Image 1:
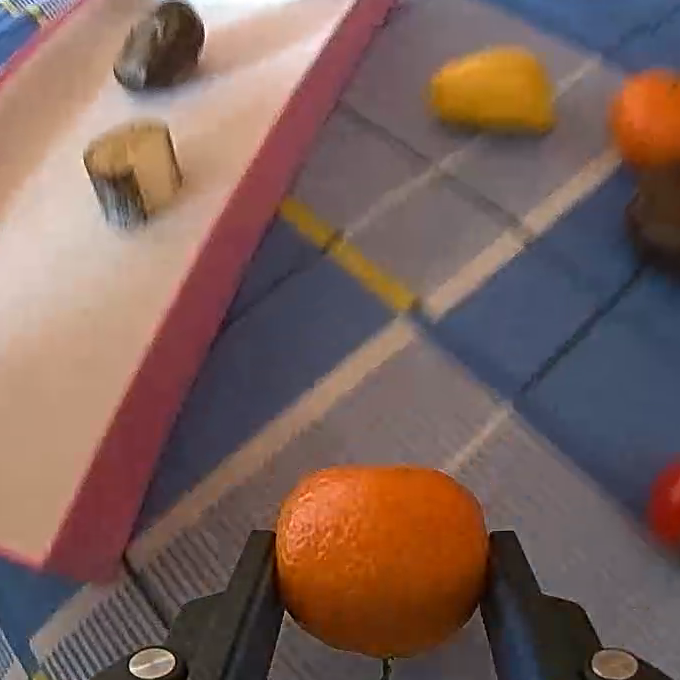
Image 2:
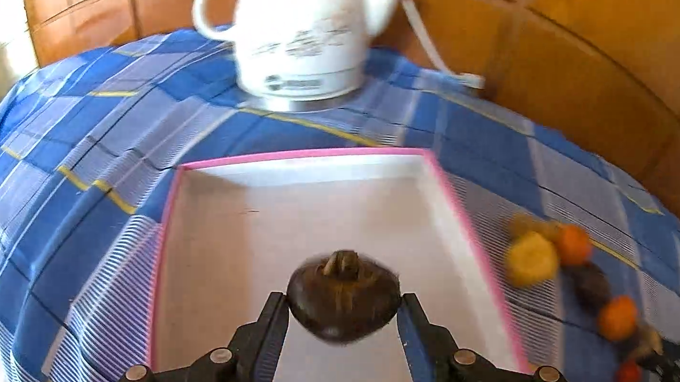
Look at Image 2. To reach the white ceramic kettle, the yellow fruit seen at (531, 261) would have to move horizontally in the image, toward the left.
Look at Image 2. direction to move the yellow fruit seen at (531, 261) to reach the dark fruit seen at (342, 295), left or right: left
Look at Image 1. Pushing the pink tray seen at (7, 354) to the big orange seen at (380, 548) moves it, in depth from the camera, closer
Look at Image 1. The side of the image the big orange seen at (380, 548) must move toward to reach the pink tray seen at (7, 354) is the left.
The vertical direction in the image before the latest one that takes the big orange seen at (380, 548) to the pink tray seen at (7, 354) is up.
